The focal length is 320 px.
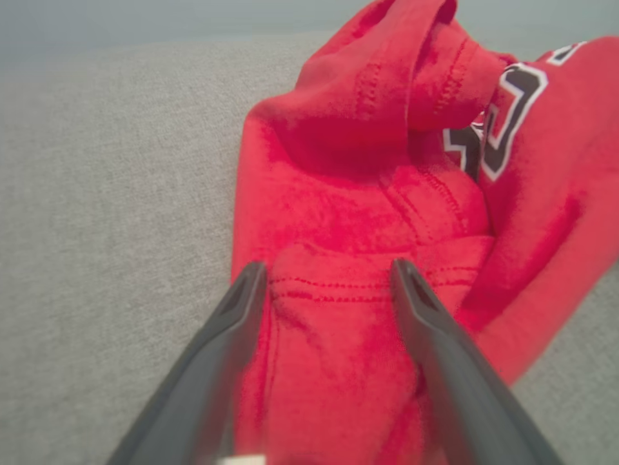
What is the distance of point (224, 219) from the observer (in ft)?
0.417

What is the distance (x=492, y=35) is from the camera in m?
0.361

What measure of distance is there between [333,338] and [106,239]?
0.290ft

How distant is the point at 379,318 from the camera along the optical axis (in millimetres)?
95

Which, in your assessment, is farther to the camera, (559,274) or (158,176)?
(158,176)

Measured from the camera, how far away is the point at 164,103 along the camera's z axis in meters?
0.180

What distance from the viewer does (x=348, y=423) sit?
0.260ft

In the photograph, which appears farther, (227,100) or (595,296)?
(227,100)

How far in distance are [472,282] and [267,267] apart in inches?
2.59

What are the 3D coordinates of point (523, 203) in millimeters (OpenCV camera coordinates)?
(68, -9, 96)

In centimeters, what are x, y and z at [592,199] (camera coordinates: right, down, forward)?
(8.5, -1.0, 8.8)

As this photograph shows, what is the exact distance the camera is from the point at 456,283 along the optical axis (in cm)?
9.7

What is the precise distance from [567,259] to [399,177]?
0.214ft

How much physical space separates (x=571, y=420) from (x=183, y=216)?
5.94 inches

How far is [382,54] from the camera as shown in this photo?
0.111 meters

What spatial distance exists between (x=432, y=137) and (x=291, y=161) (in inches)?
2.41

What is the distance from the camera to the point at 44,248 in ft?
0.378

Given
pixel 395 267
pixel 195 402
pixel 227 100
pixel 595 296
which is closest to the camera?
pixel 195 402

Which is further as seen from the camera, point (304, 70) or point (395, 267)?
point (304, 70)

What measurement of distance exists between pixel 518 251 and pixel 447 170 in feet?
0.156

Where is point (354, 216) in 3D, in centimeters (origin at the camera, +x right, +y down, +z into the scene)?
(1.7, -0.6, 12.1)

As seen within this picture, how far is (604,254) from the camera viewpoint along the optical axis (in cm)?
8.2

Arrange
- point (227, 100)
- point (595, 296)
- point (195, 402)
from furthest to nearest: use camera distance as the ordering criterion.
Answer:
1. point (227, 100)
2. point (595, 296)
3. point (195, 402)
